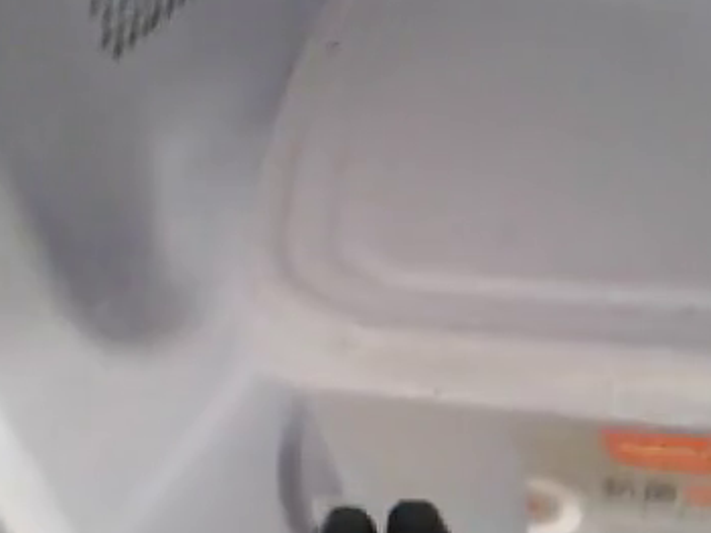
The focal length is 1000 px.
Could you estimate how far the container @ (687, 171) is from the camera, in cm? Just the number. 14
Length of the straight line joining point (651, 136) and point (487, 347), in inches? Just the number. 2
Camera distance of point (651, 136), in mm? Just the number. 141
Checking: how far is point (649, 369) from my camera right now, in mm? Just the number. 111
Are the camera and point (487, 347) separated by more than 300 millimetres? no
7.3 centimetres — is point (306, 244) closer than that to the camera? no
